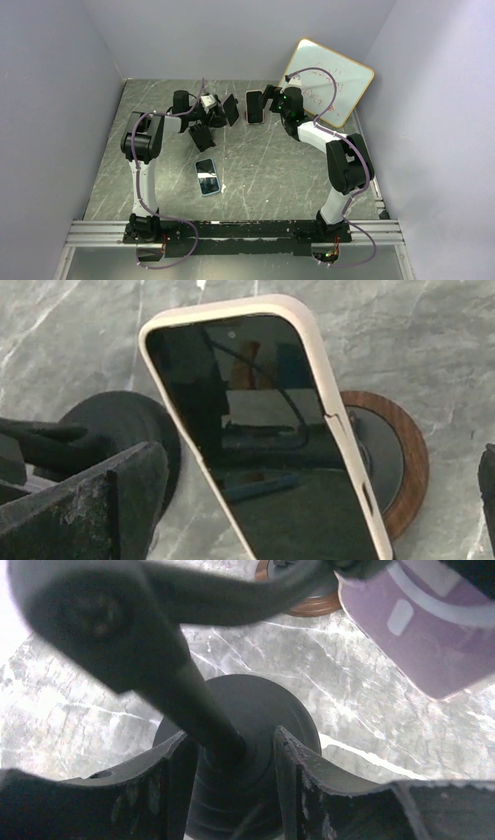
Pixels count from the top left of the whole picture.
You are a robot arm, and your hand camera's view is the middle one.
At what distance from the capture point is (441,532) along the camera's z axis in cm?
26.9

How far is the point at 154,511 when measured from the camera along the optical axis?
151 mm

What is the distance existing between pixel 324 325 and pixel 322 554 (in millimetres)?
149

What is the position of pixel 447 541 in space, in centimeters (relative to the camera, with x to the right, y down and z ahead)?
(10.1, 6.2, 26.6)

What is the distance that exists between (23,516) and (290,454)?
0.466 ft

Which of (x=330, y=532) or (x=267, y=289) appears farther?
(x=267, y=289)

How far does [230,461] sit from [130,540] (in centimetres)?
11.8

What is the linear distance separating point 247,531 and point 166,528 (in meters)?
0.09

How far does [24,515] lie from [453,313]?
10.52 inches

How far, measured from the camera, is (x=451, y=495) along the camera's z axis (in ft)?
0.89

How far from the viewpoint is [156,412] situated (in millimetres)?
368

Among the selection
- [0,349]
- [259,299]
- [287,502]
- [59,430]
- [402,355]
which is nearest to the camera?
[259,299]

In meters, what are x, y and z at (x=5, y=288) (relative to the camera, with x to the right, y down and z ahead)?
(-0.213, -0.119, 0.525)

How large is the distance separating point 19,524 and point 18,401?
39.5cm

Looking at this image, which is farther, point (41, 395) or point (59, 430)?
point (41, 395)

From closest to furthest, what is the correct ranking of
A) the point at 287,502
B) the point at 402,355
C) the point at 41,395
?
the point at 287,502 < the point at 402,355 < the point at 41,395

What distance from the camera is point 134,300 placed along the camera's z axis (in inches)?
17.22

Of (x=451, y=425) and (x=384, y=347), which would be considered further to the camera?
(x=384, y=347)

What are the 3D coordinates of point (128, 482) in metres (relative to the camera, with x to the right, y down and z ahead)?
(-0.026, 0.014, 0.133)

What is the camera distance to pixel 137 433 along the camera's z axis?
367 mm

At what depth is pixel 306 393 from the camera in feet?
0.68

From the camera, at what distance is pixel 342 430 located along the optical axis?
21.1 centimetres

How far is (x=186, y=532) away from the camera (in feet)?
1.14
